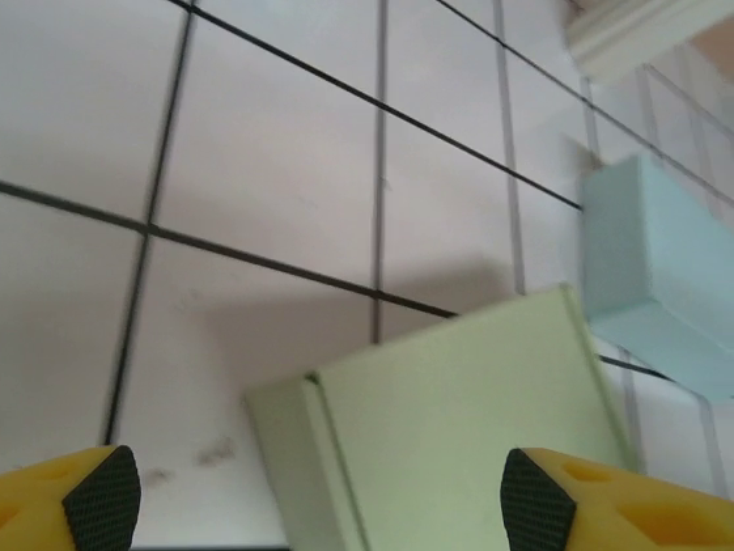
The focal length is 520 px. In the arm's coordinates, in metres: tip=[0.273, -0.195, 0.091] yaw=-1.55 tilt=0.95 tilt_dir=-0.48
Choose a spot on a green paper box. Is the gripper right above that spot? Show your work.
Green paper box: pixel (458, 424)
Spot straight below the gripper: (166, 466)
Error right in the image ≈ 0.086 m
Error up in the image ≈ 0.014 m
Image right, in the arm's axes = (cos(yaw), sin(yaw)) = (cos(-1.55), sin(-1.55)) = (0.021, -1.000)
Image up, in the arm's axes = (-sin(yaw), cos(yaw)) = (1.000, 0.021)
Move = error right × image right + error up × image up = 0.086 × (0.021, -1.000) + 0.014 × (1.000, 0.021) = (0.016, -0.086) m
Target = tip + move = (0.273, -0.195) + (0.016, -0.086) = (0.289, -0.281) m
Length of the move = √(0.016² + (-0.086)²) = 0.087 m
Lined up (within 0.02 m)? 0.087 ≥ 0.02, so no
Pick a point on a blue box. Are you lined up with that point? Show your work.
Blue box: pixel (648, 254)
Spot straight below the gripper: (166, 466)
Error right in the image ≈ 0.245 m
Error up in the image ≈ 0.111 m
Image right, in the arm's axes = (cos(yaw), sin(yaw)) = (cos(-1.55), sin(-1.55)) = (0.021, -1.000)
Image up, in the arm's axes = (-sin(yaw), cos(yaw)) = (1.000, 0.021)
Move = error right × image right + error up × image up = 0.245 × (0.021, -1.000) + 0.111 × (1.000, 0.021) = (0.116, -0.243) m
Target = tip + move = (0.273, -0.195) + (0.116, -0.243) = (0.389, -0.438) m
Length of the move = √(0.116² + (-0.243)²) = 0.269 m
Lined up (within 0.02 m)? 0.269 ≥ 0.02, so no
